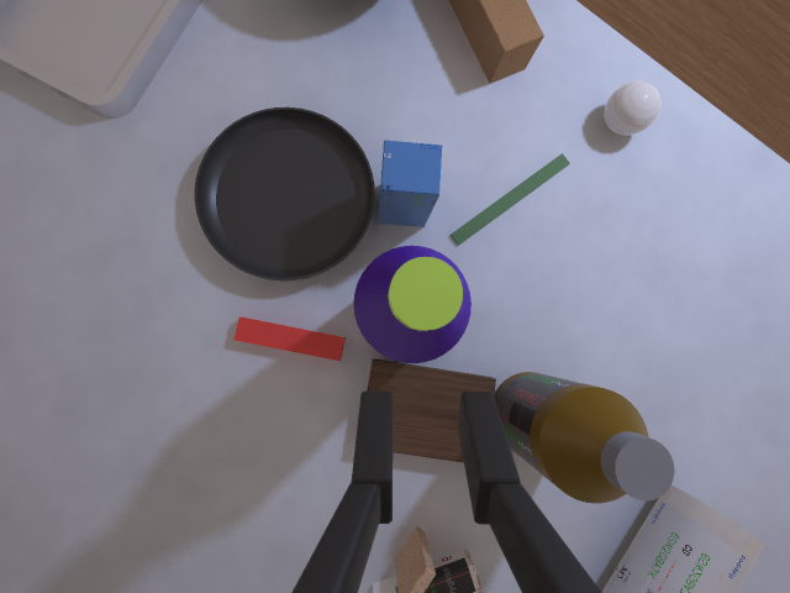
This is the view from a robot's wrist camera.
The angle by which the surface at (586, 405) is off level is 55°.
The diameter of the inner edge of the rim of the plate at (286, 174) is 14.2cm.
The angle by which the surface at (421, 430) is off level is 0°.
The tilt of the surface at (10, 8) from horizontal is 1°.
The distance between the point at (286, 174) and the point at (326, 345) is 14.9cm.
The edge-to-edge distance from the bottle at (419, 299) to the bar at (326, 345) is 1.6cm.
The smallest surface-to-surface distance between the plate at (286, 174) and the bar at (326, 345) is 3.5cm.
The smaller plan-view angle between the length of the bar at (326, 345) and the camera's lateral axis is 11°.
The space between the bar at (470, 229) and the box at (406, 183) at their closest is 2.4cm.
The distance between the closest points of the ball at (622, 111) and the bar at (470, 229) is 4.5cm.
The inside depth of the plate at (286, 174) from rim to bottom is 1.5cm.
